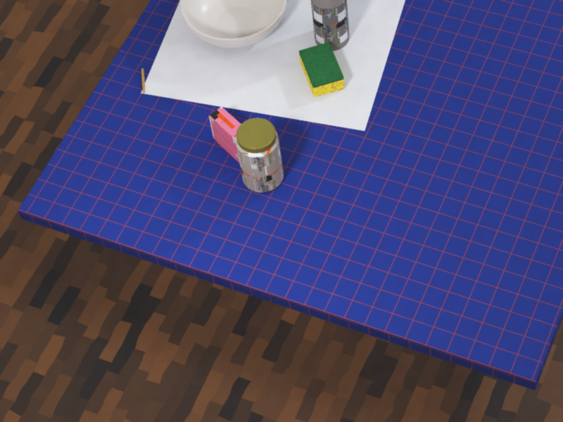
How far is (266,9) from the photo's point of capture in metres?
2.729

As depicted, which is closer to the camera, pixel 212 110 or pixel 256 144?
pixel 256 144

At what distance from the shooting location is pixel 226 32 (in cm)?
271.5

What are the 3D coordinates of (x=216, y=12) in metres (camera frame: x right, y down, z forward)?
(-0.121, -0.371, 2.742)

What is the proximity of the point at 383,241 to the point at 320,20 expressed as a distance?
44.2 cm

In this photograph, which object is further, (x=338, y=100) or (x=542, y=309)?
(x=338, y=100)

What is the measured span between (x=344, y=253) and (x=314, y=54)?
40.9 cm

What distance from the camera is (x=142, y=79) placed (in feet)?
8.749

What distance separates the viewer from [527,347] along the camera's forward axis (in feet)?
7.524

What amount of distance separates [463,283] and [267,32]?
0.605m

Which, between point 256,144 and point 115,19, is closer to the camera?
point 256,144

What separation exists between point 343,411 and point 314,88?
0.911m

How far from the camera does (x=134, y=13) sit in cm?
394.7

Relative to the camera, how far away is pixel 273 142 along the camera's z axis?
241.6cm

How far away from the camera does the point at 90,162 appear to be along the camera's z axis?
8.449ft

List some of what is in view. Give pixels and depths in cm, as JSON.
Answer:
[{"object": "sponge", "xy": [321, 69], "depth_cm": 260.5}]

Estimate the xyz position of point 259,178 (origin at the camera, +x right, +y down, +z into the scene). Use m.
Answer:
(-0.037, -0.055, 2.465)

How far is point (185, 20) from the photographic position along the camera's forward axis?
266.9 cm
